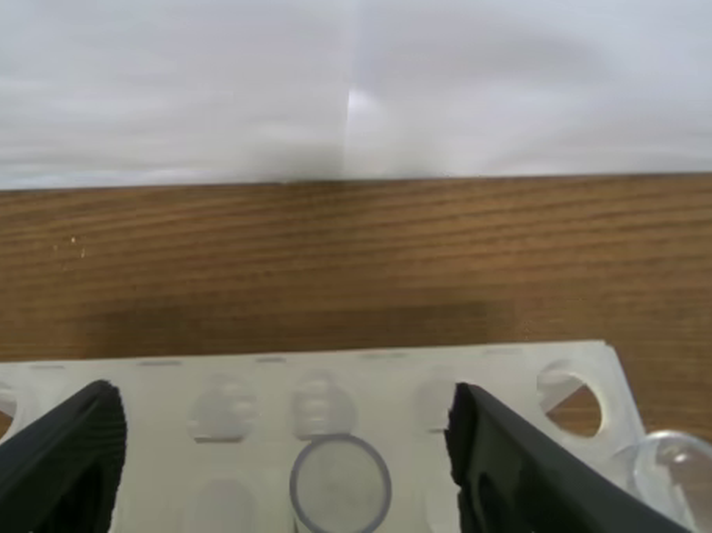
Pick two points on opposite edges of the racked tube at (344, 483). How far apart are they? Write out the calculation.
Physical span ~ 2.5 cm
Opposite edges: (290, 483), (390, 483)
Span in the image = 390 - 290 = 100 px
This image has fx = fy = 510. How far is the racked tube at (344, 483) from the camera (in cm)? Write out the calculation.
Distance = focal length * physical span / span in the image = 510 * 2.5 / 100 = 12.8 cm
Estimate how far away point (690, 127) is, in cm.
25.3
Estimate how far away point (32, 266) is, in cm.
27.3
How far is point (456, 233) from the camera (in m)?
0.266
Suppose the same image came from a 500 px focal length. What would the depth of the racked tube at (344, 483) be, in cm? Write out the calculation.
Distance = focal length * physical span / span in the image = 500 * 2.5 / 100 = 12.5 cm
